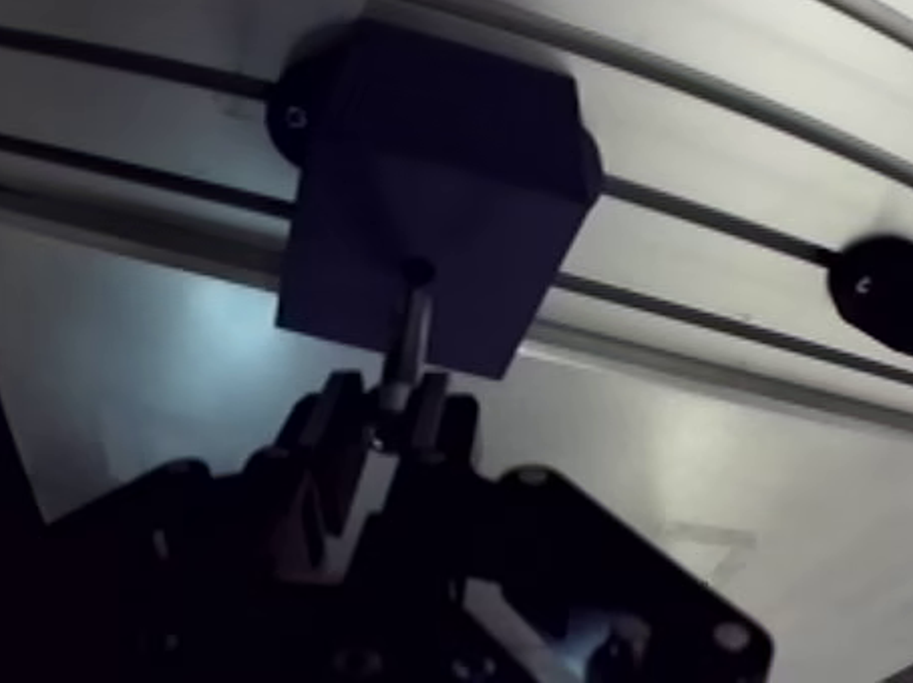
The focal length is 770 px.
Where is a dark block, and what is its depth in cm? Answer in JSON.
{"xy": [449, 161], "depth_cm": 19.2}
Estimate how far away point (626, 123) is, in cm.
25.8
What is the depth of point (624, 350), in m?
0.34
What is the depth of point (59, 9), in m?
0.22
